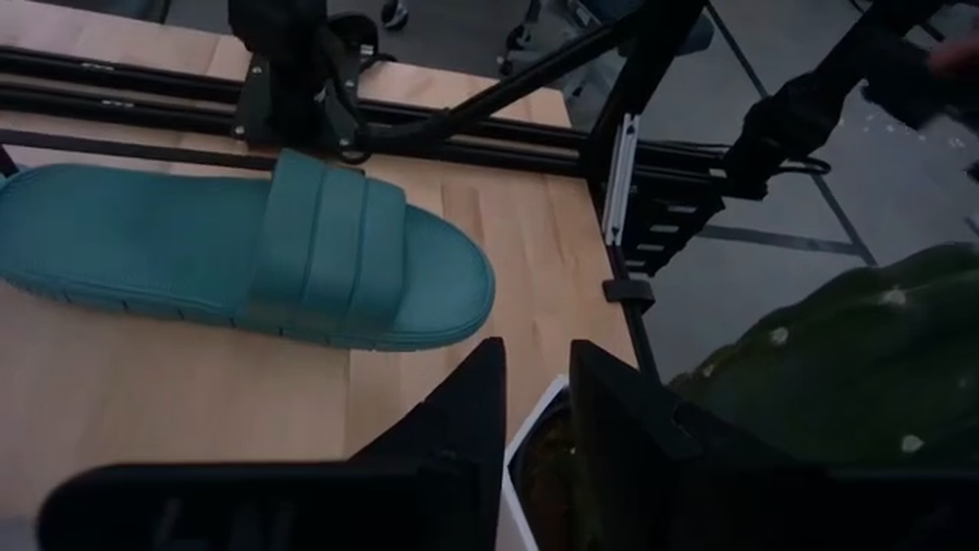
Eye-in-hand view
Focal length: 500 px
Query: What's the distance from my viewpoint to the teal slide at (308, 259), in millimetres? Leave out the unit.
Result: 242
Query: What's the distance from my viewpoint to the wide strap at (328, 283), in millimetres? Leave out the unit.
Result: 246
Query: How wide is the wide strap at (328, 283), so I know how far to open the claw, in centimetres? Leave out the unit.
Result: 7.0
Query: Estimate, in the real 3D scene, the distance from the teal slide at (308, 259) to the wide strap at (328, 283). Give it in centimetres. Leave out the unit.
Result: 1.5
